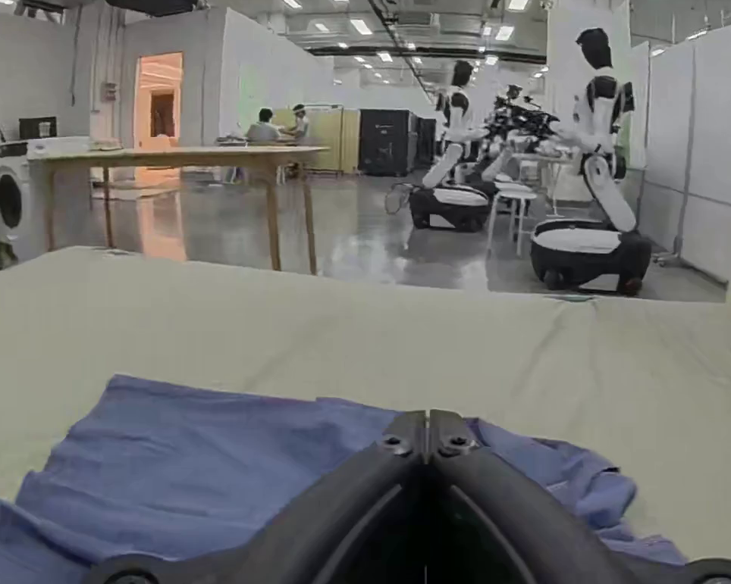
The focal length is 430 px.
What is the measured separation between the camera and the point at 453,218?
3.658 m

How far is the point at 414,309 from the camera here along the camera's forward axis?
88.2 cm

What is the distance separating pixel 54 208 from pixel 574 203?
5.237 m

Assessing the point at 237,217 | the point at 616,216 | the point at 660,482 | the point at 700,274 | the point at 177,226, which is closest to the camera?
the point at 660,482

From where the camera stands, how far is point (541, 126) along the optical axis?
1.989 m

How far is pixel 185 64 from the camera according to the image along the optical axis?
6368 millimetres

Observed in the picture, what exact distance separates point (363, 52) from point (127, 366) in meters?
8.721

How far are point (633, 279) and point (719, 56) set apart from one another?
5.646ft

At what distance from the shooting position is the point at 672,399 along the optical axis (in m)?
0.501

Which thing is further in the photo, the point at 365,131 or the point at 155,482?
the point at 365,131

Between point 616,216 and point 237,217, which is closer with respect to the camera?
point 616,216

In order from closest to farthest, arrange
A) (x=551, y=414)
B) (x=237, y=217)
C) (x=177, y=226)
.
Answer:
(x=551, y=414) < (x=177, y=226) < (x=237, y=217)

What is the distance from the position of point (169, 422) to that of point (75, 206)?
8.876 feet

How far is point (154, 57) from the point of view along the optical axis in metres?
6.529

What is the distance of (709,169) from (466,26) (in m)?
7.323

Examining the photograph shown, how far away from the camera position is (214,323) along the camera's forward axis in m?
0.787

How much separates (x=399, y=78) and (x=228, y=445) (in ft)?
28.563

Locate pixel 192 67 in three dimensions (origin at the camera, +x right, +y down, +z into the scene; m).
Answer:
(-3.099, -3.684, 6.349)

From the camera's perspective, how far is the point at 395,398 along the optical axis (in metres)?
0.569

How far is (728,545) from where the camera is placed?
0.260 metres

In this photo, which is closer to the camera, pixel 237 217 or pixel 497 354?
pixel 497 354

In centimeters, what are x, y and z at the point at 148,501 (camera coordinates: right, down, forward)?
(-21.6, 20.7, 36.4)

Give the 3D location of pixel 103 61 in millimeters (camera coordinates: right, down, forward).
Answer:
(-4923, -3888, 6157)
